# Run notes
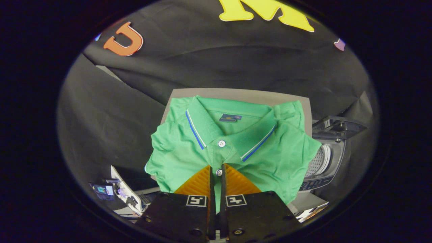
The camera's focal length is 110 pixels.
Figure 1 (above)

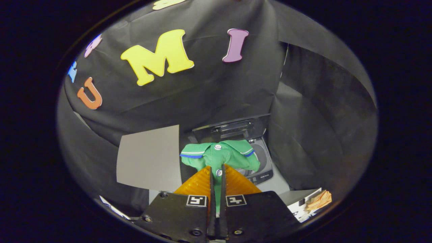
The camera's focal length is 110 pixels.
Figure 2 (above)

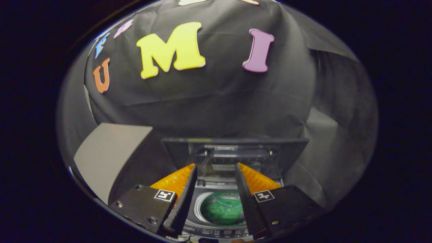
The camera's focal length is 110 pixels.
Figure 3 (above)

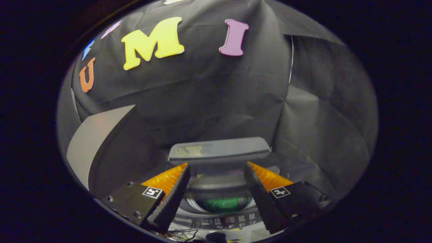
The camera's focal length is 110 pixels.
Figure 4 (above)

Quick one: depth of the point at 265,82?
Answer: 0.566 metres
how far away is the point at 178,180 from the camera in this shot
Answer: 0.096 metres
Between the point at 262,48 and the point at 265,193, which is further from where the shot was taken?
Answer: the point at 262,48
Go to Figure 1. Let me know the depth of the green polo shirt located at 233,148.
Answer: 0.174 metres
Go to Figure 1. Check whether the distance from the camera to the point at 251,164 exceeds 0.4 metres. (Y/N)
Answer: N
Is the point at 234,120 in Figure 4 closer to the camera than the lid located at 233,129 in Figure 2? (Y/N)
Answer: N
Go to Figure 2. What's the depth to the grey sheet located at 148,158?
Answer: 0.325 metres
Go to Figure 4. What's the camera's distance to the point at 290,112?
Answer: 0.574 metres
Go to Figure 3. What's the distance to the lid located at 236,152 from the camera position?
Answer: 0.234 metres
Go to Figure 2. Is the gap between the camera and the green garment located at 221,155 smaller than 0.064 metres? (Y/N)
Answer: N
